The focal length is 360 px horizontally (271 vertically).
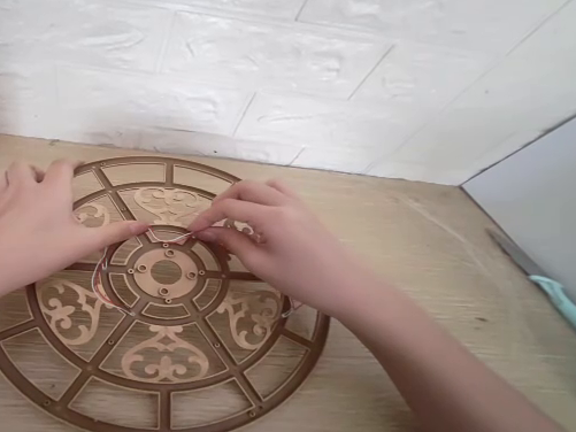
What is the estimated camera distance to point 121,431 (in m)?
0.199

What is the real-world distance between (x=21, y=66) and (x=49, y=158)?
121 mm

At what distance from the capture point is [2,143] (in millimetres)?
330

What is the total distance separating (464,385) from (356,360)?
89 mm

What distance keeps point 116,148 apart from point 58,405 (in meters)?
0.338

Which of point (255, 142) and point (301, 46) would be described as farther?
point (255, 142)

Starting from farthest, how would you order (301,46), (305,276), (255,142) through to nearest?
(255,142) → (301,46) → (305,276)

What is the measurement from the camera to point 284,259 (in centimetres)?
23.8

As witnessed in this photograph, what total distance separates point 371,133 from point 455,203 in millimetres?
170

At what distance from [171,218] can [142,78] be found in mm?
197

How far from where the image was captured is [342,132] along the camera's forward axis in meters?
0.467

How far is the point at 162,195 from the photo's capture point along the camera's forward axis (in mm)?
283

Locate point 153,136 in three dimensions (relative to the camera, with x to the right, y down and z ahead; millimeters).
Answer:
(-151, -124, 401)

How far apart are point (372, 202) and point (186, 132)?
0.244m

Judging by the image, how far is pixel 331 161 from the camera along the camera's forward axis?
509 mm

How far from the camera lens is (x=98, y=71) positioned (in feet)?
1.009

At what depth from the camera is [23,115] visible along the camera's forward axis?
1.058ft

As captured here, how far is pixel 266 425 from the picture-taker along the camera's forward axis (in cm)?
24.9

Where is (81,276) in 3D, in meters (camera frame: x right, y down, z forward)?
(-0.137, 0.057, 0.222)

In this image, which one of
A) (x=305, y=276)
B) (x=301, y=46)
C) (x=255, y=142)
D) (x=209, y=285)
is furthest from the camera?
(x=255, y=142)

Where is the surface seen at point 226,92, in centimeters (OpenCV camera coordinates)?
(-6.0, -17.0, 37.4)

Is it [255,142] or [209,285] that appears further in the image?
[255,142]
